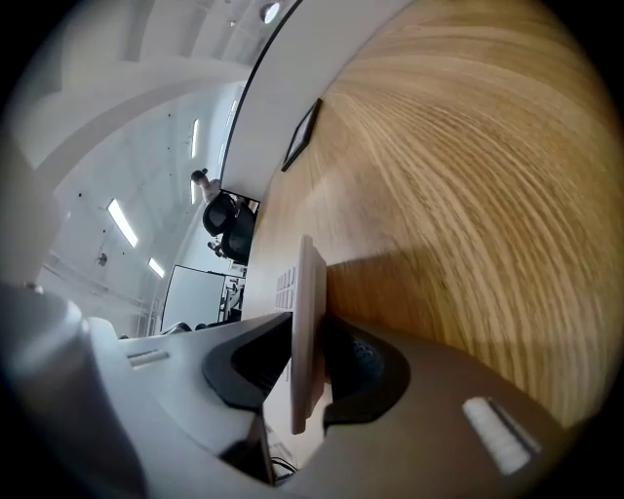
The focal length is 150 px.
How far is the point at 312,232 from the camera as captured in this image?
18.3 cm

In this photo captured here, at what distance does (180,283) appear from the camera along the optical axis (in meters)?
1.92

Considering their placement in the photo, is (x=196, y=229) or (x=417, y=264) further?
(x=196, y=229)

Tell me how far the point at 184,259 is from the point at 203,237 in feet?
3.59

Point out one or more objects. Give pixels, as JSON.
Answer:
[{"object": "calculator", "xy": [310, 291]}]

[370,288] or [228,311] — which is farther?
[228,311]

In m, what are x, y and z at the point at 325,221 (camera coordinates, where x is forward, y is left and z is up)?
(0.163, -0.016, 0.027)

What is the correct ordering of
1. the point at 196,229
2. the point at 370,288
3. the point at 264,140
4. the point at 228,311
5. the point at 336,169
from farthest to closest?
the point at 196,229, the point at 228,311, the point at 264,140, the point at 336,169, the point at 370,288

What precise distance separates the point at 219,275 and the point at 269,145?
2.44 meters

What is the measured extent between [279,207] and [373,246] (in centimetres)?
30.6

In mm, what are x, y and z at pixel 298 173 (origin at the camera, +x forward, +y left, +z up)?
(297, 25, 154)

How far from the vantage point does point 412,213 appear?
0.08 metres

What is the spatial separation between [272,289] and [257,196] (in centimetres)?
63.9

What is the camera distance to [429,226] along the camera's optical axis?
68 mm

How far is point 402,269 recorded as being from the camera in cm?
7.7

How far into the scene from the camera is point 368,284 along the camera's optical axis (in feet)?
0.31

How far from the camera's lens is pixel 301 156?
313mm

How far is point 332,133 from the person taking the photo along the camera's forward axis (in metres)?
0.20
